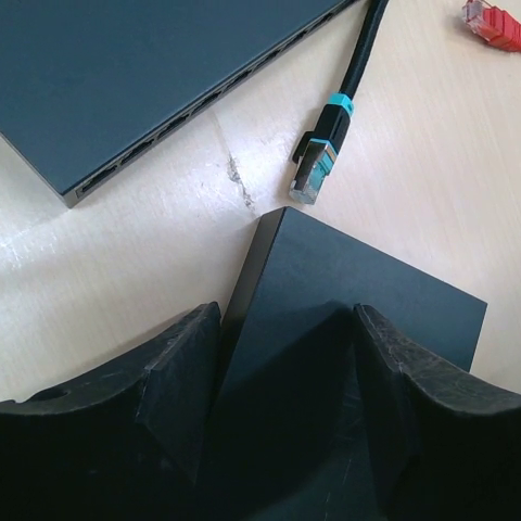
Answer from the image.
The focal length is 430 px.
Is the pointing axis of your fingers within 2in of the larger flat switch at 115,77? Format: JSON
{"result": false}
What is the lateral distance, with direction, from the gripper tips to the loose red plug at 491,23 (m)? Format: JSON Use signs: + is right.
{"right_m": 0.10}
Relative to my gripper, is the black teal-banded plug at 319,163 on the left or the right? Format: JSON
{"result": "right"}
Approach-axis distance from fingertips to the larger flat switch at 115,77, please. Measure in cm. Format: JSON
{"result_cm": 3}
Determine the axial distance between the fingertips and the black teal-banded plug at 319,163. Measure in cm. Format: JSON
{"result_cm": 5}
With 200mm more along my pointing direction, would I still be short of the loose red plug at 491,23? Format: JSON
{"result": false}
